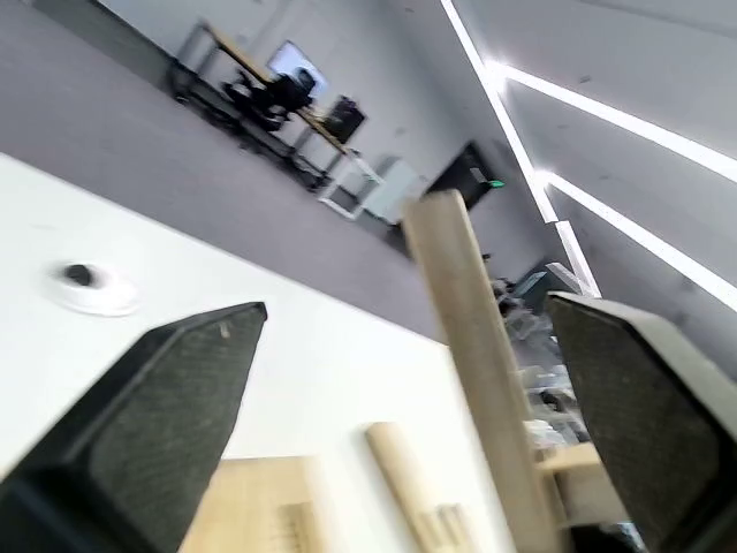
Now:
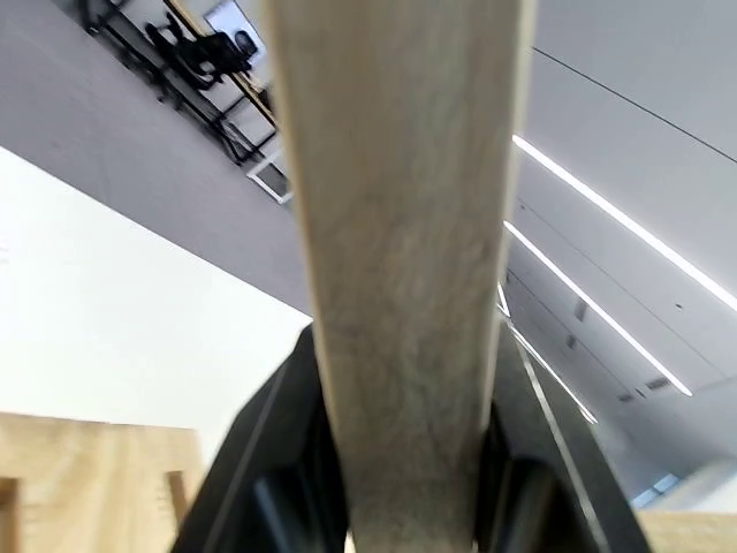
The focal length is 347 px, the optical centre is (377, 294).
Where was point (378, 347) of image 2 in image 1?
moved
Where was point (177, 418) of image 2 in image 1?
[296, 443]
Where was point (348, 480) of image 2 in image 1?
moved
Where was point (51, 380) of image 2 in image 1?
hidden
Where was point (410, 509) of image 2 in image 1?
out of view
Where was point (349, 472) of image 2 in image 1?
moved
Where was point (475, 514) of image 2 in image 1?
on the gripper
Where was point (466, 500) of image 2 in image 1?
on the gripper
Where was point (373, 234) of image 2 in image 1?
moved
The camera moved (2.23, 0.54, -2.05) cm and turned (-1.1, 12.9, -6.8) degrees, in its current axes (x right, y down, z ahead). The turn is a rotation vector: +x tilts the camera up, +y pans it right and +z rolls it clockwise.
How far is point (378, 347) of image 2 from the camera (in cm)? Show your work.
Same point in image 1: it moved, so can't triangulate
Depth by eye ≈ 5.5 cm
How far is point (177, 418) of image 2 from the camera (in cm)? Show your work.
Same point in image 1: (296, 443)
Lens distortion: small
Without the rotation = (296, 443) rotated by (1.1, -12.9, 6.8) degrees = (190, 432)
Parallax in y = 432 - 418 = 14 px
Pixels from centre = 432 - 294 = 138 px
Depth = (focal length · move down - pixels from centre · move ahead) / parallax = (347 · 0.54 - 138 · (-2.05)) / 14 = (187.38 - (-282.9)) / 14 = 470.28 / 14 = 33.6 cm
